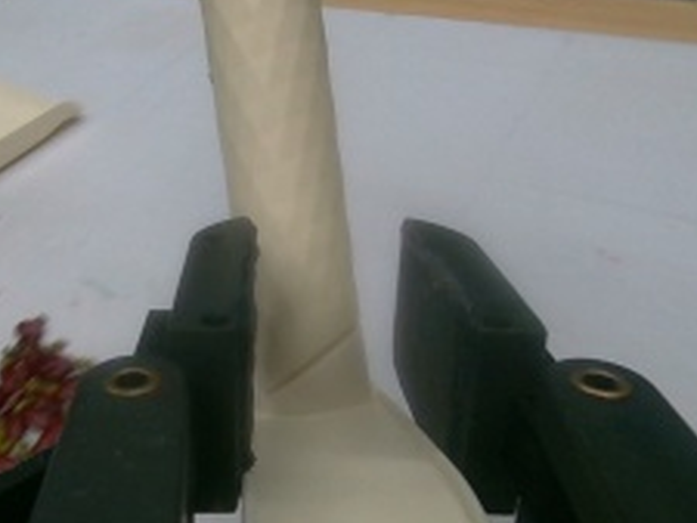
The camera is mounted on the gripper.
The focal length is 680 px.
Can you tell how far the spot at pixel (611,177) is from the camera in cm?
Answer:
32.4 centimeters
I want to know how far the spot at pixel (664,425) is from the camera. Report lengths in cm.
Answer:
6.8 centimeters
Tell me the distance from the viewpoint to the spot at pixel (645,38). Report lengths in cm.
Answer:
43.9 centimeters
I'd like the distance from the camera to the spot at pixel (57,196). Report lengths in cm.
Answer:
35.7 centimeters
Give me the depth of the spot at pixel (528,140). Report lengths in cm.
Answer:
35.1 centimeters
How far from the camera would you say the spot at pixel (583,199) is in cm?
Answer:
31.6 centimeters
